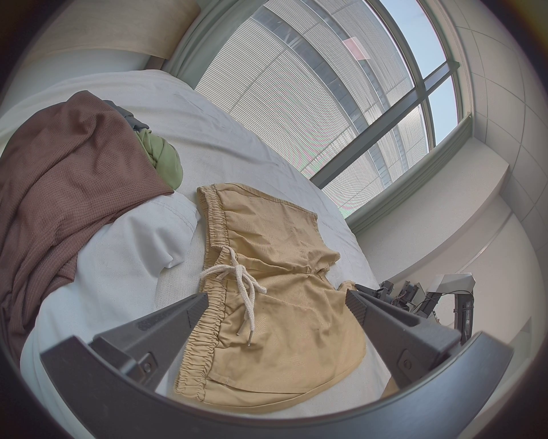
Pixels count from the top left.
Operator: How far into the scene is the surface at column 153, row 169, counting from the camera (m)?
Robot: 0.170 m
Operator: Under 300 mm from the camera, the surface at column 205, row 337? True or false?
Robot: true
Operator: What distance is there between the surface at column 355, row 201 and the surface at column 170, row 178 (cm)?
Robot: 192.5 cm
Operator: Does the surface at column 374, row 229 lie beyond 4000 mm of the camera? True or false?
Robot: false
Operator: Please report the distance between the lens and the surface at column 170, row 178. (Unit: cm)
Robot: 20.2 cm
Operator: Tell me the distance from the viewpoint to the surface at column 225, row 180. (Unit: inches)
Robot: 13.6 in
